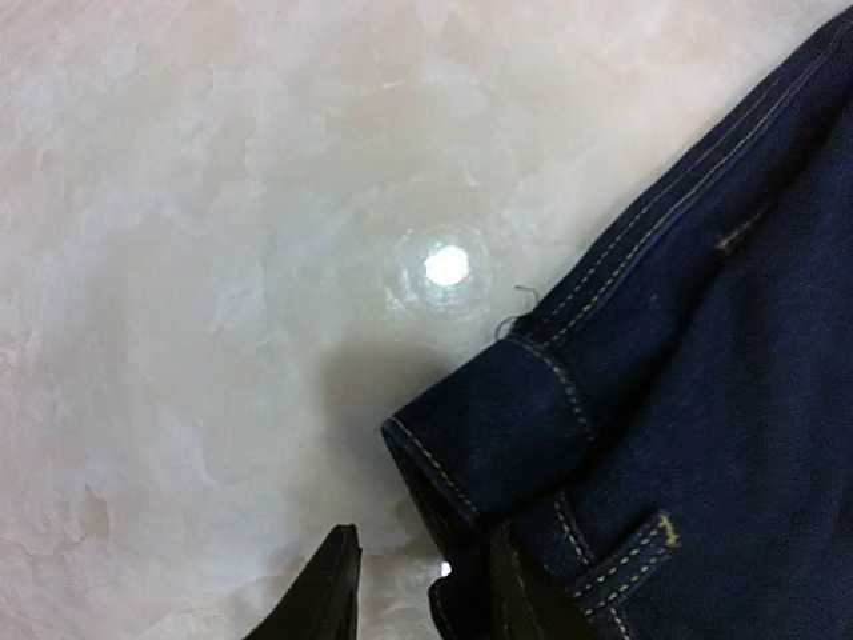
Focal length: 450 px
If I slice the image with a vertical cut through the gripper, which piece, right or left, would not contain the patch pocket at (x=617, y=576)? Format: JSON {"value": "left"}
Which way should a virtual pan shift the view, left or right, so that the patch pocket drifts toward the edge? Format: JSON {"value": "left"}
